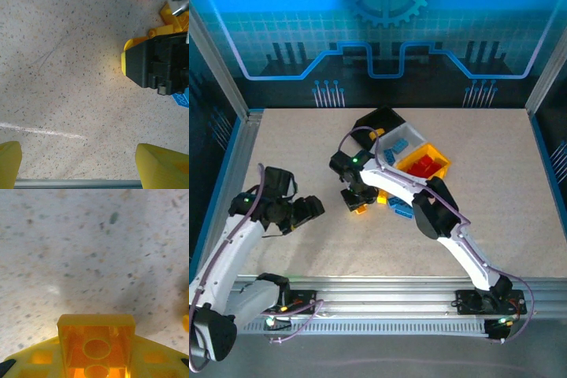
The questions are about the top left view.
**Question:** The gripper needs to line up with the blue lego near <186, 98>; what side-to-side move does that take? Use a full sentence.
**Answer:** Relative to the jaws, the side-to-side position of the blue lego near <186, 98> is 21.2 centimeters right.

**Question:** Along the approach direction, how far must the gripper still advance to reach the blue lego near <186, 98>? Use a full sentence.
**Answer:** Measured along the approach axis, the fingertips are short of the blue lego near <186, 98> by 19.7 centimeters.

